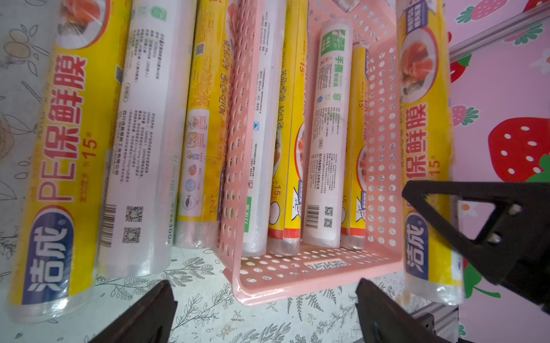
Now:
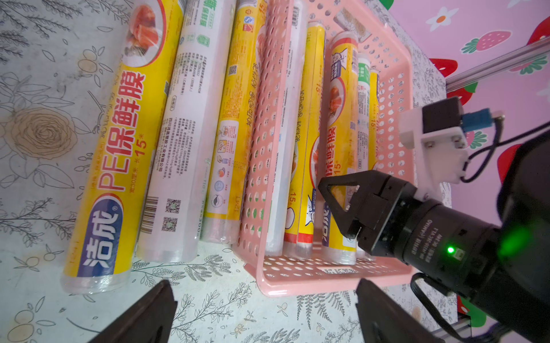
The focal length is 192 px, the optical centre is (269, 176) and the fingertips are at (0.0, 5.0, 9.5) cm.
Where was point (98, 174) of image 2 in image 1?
[36, 183]
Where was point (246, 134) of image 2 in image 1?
[220, 124]
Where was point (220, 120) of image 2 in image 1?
[188, 110]
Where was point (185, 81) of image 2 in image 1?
[138, 64]
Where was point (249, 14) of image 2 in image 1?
out of view
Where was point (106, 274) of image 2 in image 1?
[59, 298]
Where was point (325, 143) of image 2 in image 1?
[311, 128]
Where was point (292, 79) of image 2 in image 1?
[270, 57]
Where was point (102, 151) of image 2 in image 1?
[40, 156]
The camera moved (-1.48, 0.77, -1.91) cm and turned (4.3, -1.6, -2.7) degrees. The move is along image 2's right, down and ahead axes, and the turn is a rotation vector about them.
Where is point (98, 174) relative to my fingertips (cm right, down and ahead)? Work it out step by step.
Same point in image 1: (36, 183)
Lens distortion: small
Corrected for the turn = (36, 183) rotated by (-4.3, 1.6, 2.7) degrees = (48, 186)
Disparity in x = 48 - 98 = -50 px
Pixels from centre = 48 - 269 = -221 px
Depth = (focal length * move right - pixels from centre * move ahead) / disparity = (192 * (-1.48) - (-221) * (-1.91)) / (-50) = (-284.16 - 422.11) / (-50) = -706.27 / (-50) = 14.1 cm
Right of the camera = (x - centre x) * depth / focal length = (98 - 269) * 14.1 / 192 = -12.6 cm
Down from the camera = (y - centre y) * depth / focal length = (174 - 176) * 14.1 / 192 = -0.1 cm
Offset = (right, down, depth) - fingertips = (-12.6, -0.1, 14.1) - (0.0, 5.0, 9.5) = (-12.6, -5.1, 4.6) cm
Would closing now pinch that exact spot? no
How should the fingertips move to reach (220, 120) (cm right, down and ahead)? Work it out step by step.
Same point in image 1: (188, 110)
Lens distortion: small
Corrected for the turn = (188, 110) rotated by (-4.3, 1.6, 2.7) degrees = (199, 123)
Disparity in x = 199 - 220 = -21 px
Pixels from centre = 199 - 269 = -70 px
Depth = (focal length * move right - pixels from centre * move ahead) / disparity = (192 * (-1.48) - (-70) * (-1.91)) / (-21) = (-284.16 - 133.7) / (-21) = -417.86 / (-21) = 19.9 cm
Right of the camera: about -5.1 cm
Down from the camera: about -5.4 cm
Offset = (right, down, depth) - fingertips = (-5.1, -5.4, 19.9) - (0.0, 5.0, 9.5) = (-5.1, -10.4, 10.4) cm
Would closing now pinch that exact spot? no
